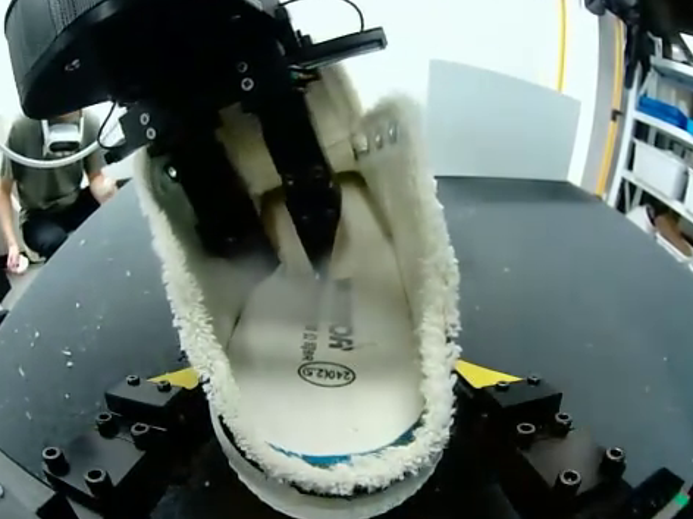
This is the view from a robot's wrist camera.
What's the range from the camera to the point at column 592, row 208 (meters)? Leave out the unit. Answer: 0.312
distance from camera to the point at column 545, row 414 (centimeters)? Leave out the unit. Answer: 6.5
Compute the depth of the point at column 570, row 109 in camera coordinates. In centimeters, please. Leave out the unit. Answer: 33.5
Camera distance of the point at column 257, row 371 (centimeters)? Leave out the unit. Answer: 9.2
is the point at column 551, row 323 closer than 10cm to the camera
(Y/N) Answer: N.
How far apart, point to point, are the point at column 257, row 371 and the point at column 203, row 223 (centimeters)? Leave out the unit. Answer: 7.3
